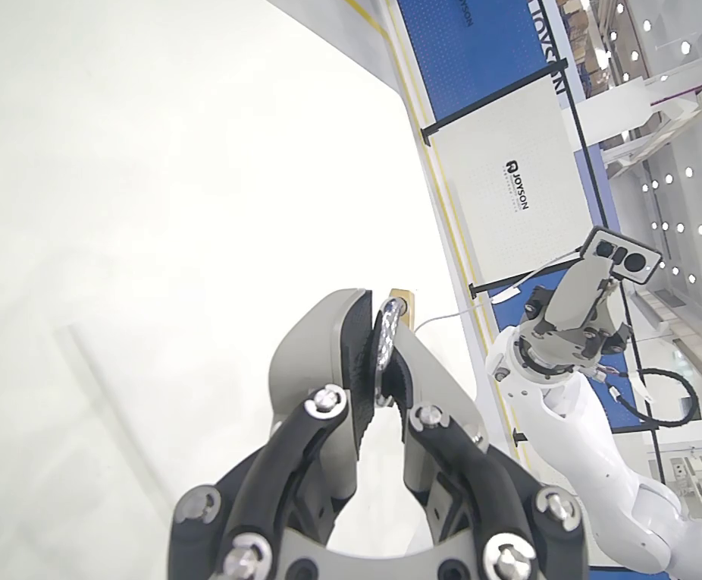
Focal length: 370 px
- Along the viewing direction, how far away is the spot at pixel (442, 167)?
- It's about 315.4 cm away.
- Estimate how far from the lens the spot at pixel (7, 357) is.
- I'd estimate 15.5 cm.
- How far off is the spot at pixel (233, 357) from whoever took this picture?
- Looks like 24.8 cm.
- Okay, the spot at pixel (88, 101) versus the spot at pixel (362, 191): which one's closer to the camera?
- Closer: the spot at pixel (88, 101)
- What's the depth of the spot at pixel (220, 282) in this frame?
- Roughly 25.4 cm from the viewpoint.
